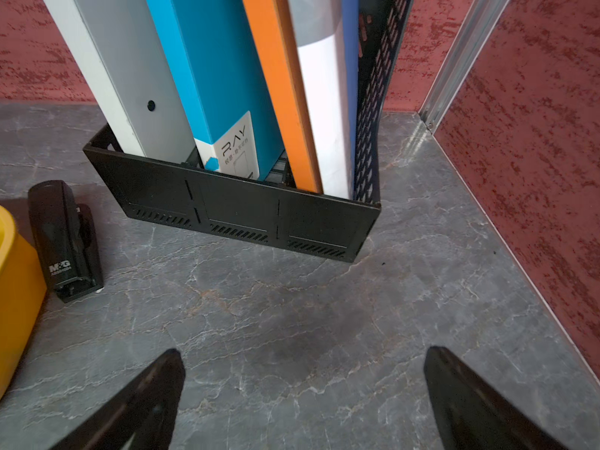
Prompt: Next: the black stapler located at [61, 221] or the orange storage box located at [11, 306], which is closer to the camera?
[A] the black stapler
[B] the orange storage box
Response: B

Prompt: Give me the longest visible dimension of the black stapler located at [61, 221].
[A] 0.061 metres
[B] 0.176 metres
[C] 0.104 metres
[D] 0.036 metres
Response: C

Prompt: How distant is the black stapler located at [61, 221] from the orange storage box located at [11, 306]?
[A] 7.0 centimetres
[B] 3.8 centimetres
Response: A

